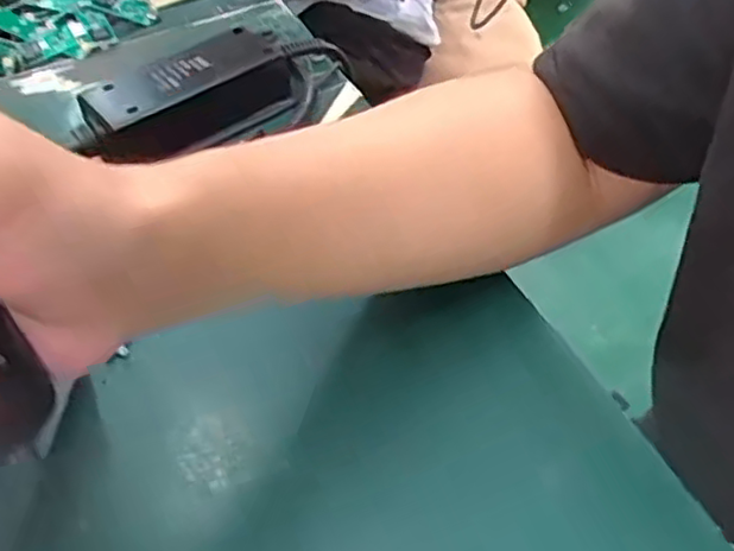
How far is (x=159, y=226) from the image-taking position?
21.2 cm

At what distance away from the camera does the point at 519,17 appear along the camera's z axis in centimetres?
100.6

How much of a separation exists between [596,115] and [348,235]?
12.6 cm

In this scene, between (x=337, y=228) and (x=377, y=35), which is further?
(x=377, y=35)

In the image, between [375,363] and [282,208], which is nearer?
[282,208]

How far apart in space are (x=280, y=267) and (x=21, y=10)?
1.371 ft

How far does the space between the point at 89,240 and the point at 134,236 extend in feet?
0.056

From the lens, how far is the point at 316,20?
78.3 centimetres

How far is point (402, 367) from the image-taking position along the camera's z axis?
0.353 meters

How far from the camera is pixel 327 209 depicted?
27.7cm

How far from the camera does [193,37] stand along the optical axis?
54.1 centimetres

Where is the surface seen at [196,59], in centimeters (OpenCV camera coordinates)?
(-10.1, -12.8, 45.6)

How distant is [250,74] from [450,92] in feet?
0.553

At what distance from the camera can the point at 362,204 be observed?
0.946ft

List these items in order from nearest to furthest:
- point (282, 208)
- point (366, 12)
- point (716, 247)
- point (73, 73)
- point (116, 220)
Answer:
point (116, 220), point (282, 208), point (716, 247), point (73, 73), point (366, 12)

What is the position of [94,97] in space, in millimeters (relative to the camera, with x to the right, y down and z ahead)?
(-157, -102, 441)

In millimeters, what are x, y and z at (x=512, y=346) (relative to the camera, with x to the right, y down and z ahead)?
(67, 32, 353)

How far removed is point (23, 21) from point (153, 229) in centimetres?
43.4

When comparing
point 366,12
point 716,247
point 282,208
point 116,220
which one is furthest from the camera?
point 366,12

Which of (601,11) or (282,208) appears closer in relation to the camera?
(282,208)

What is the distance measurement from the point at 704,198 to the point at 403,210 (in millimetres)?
123

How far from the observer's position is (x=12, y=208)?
0.537 feet

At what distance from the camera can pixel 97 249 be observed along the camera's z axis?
0.192 m
